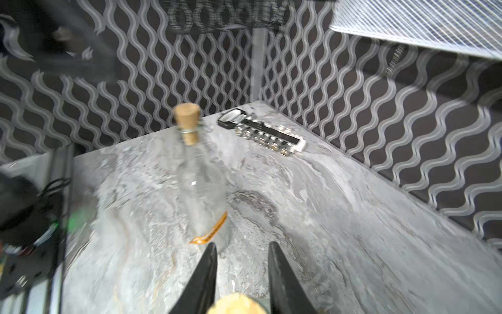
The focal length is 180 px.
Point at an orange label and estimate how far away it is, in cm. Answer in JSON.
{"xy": [215, 230], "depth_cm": 27.5}
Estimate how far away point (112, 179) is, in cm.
46.2
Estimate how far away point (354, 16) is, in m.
0.35
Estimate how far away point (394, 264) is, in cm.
33.2
